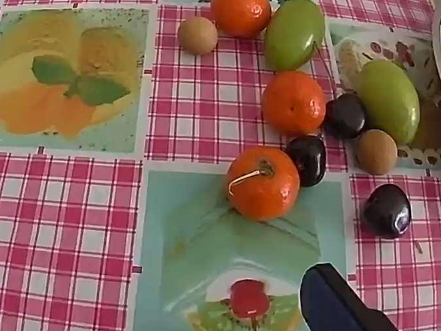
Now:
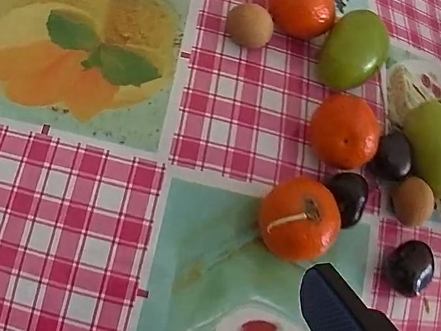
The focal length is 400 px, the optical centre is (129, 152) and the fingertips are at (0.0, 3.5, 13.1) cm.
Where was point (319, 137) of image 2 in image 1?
[272, 113]
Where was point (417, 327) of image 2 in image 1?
[412, 269]
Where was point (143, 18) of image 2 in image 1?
[109, 49]
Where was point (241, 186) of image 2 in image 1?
[210, 168]
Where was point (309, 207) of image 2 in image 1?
[263, 166]
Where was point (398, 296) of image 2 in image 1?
[384, 241]
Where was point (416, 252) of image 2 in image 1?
[386, 195]
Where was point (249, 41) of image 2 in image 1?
[198, 48]
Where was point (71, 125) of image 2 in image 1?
[60, 144]
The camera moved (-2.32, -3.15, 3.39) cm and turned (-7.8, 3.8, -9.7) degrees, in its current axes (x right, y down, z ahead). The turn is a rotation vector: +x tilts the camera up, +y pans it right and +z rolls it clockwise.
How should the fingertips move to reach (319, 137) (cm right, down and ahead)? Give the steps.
In image 1: (272, 113)
Lens distortion: too large to triangulate
Estimated depth ≈ 17.7 cm
Right of the camera ≈ 9.1 cm
Down from the camera ≈ -0.7 cm
From the fingertips = (right, down, depth) - fingertips = (9.1, -0.7, 17.7) - (0.0, 3.5, 13.1) = (9.1, -4.2, 4.6) cm
Between the fingers? no
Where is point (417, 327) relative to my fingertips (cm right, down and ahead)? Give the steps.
In image 1: (412, 269)
Lens distortion: too large to triangulate
Estimated depth ≈ 16.5 cm
Right of the camera ≈ 16.1 cm
Down from the camera ≈ 9.8 cm
From the fingertips = (right, down, depth) - fingertips = (16.1, 9.8, 16.5) - (0.0, 3.5, 13.1) = (16.1, 6.3, 3.4) cm
Between the fingers? no
